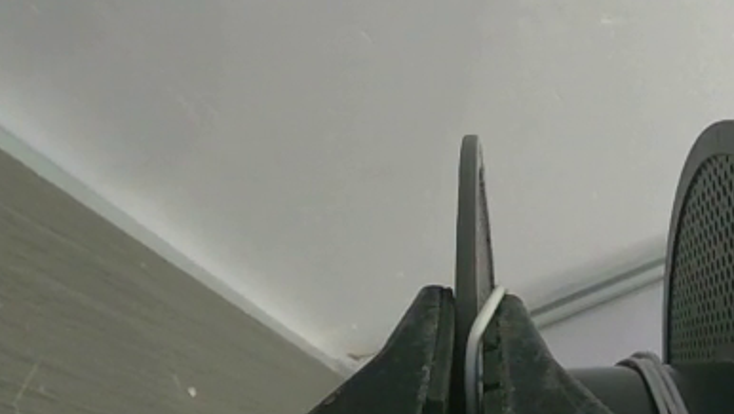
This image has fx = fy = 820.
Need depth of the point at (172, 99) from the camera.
0.568 metres.
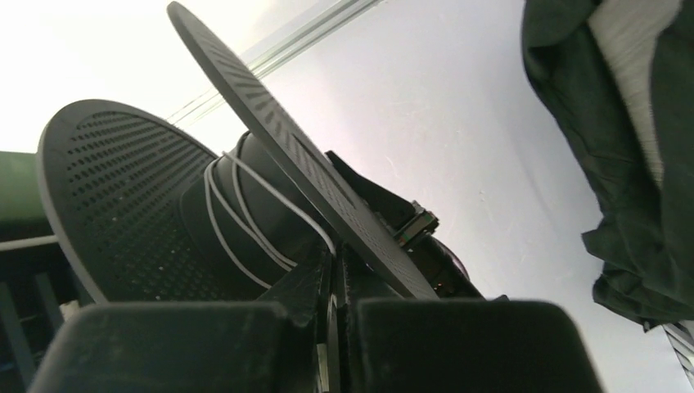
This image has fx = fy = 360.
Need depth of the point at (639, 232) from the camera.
0.395 metres.
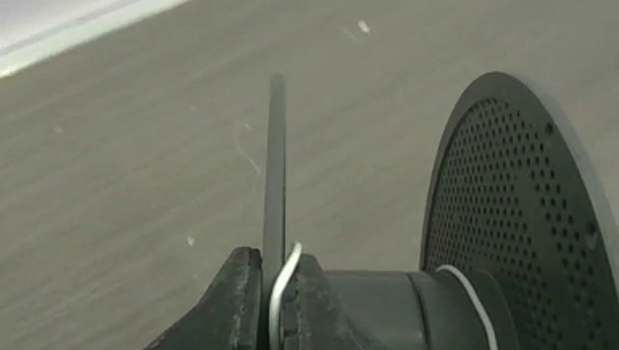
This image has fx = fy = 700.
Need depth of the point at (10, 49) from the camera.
0.593 metres.
